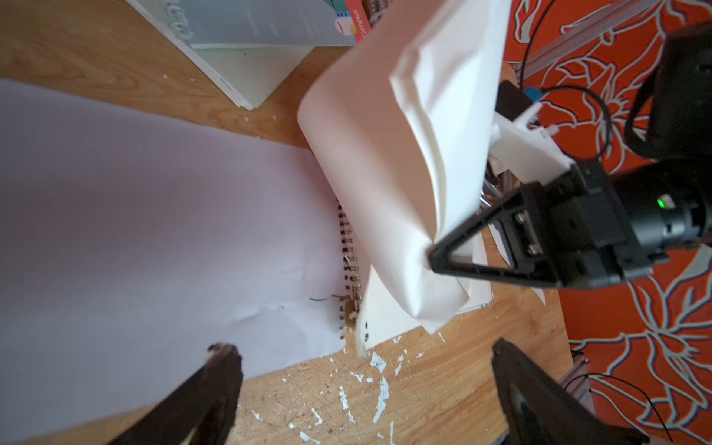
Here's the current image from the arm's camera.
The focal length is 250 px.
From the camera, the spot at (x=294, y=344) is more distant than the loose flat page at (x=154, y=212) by 4 cm.
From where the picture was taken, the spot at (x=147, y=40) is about 20 cm away.
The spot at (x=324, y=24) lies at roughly 30 cm from the camera.
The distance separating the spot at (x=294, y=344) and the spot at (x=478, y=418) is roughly 30 cm.
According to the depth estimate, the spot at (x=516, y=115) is 20 cm from the camera.
